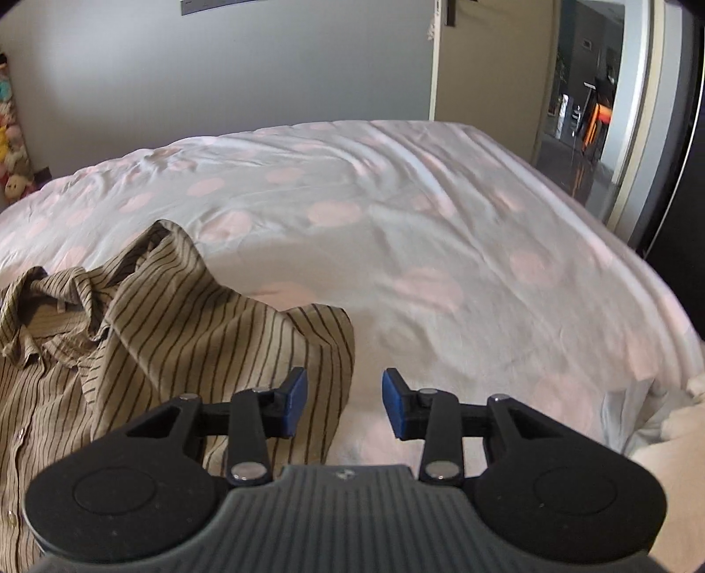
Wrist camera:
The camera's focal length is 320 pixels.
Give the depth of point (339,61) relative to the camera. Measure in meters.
Approximately 1.248 meters.
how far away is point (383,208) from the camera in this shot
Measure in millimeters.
Approximately 452 millimeters.
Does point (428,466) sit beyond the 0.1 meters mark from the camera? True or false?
False.
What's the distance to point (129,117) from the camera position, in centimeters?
Approximately 122.3 centimeters.
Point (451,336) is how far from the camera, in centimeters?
Approximately 29.6 centimeters.
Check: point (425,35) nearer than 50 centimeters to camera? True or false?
False.
